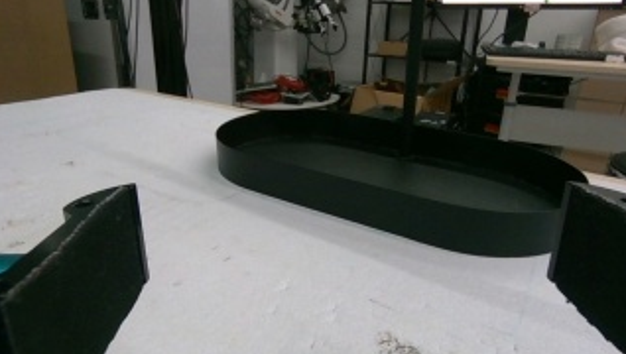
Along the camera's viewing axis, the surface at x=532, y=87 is 2.207 m out.
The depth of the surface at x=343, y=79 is 3.697 m.
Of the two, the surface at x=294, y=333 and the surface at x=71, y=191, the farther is the surface at x=71, y=191.
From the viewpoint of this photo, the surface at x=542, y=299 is 0.214 m away.
